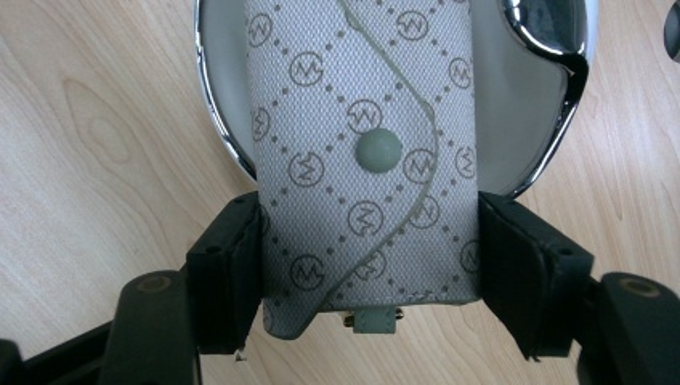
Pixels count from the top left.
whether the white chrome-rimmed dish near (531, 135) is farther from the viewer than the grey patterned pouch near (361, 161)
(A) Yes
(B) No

(A)

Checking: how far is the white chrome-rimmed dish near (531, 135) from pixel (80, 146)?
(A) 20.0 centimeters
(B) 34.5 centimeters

(A)

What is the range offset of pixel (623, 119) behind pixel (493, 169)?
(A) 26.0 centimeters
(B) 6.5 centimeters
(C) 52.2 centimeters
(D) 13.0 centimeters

(D)

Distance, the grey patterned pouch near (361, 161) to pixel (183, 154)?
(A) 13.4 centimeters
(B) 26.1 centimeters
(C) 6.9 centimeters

(A)

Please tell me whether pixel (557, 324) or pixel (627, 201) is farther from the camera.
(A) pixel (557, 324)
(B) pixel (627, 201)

(B)

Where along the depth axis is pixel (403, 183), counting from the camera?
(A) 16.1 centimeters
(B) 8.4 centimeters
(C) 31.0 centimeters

(B)

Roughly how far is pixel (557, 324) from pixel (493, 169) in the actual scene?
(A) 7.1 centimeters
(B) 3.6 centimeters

(A)

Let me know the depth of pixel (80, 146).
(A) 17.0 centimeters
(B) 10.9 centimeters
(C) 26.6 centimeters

(A)

